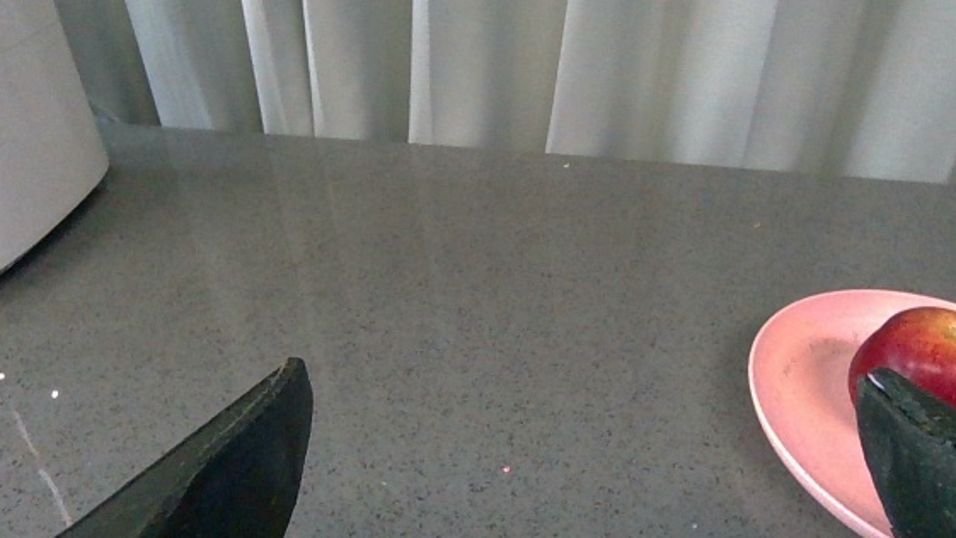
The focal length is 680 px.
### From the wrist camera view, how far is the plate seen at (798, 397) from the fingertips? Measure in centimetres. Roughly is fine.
37

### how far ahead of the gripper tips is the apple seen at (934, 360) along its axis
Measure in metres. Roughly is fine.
0.21

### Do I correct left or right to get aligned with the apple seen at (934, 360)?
right

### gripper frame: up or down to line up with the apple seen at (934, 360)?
down

